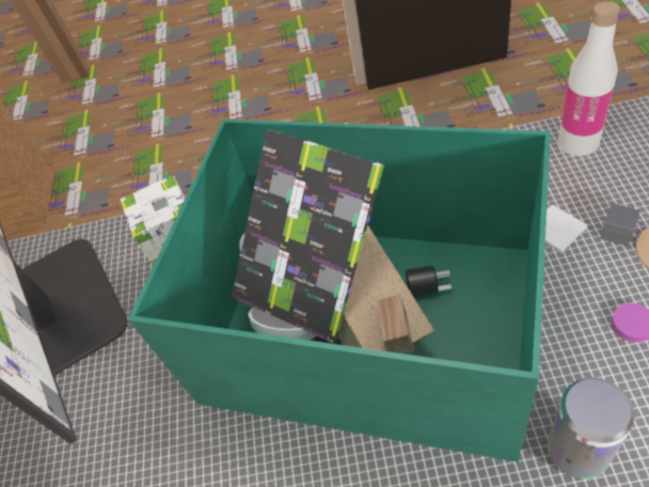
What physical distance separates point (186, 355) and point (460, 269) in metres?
0.396

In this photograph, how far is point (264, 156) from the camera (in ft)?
2.262

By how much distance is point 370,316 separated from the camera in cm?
70.9

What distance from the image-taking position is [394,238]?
91.3 cm

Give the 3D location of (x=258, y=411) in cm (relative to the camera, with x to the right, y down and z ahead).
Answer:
(-8.2, 20.9, 77.3)

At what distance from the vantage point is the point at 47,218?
7.489 ft

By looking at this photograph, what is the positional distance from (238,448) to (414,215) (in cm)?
38.3

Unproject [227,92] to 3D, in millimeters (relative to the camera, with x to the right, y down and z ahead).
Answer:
(-396, -619, 2551)

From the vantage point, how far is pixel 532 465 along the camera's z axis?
695mm

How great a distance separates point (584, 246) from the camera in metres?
0.855

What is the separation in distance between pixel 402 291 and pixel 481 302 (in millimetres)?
146

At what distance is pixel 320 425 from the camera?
0.759 metres

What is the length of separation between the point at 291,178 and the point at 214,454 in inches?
14.01

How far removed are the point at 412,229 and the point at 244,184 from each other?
24.6 cm

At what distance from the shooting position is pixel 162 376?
33.15 inches

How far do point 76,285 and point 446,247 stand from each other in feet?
1.846

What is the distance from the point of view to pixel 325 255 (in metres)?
0.675

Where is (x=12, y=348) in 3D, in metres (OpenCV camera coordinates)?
(-0.318, 0.107, 0.630)
